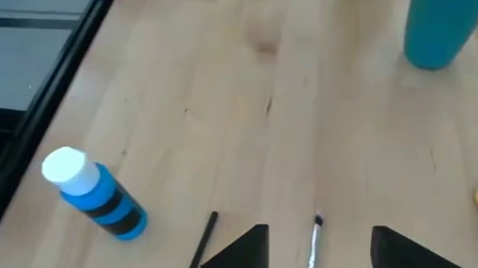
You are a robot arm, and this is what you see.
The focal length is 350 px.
With zero at the image's left edge, would a horizontal ruler reading at the teal cup exceed one at the small blue white-capped paint bottle at x=92, y=190? Answer: yes
If someone viewed this photo upside down, would the teal cup look lower than the small blue white-capped paint bottle at x=92, y=190 to them? Answer: yes
Seen from the reverse side of a transparent slide of this photo, which side of the teal cup is the small blue white-capped paint bottle at x=92, y=190 on: right or left? Answer: right
